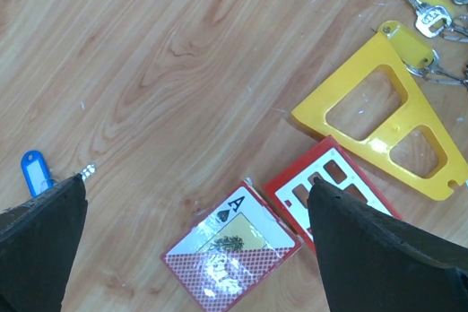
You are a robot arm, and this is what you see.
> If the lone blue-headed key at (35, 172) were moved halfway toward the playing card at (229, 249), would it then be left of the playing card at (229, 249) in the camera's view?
yes
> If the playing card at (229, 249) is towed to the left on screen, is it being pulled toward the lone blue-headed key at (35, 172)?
yes
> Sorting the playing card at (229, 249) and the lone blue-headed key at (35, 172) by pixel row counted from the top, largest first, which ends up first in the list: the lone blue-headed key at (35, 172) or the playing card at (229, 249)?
the playing card
